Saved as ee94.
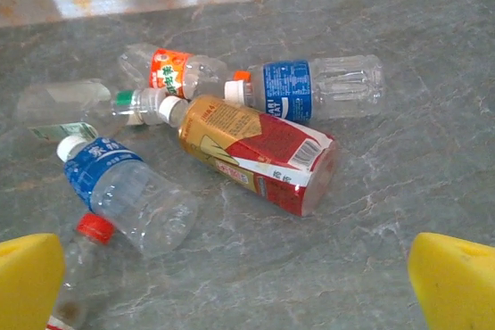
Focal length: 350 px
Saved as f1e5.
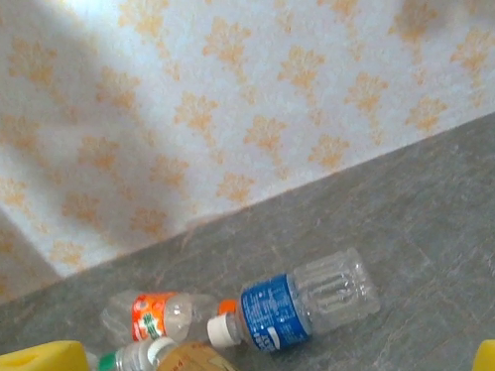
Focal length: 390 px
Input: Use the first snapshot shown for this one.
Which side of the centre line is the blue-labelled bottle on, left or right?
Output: Left.
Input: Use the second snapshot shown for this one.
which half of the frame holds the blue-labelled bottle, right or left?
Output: Right.
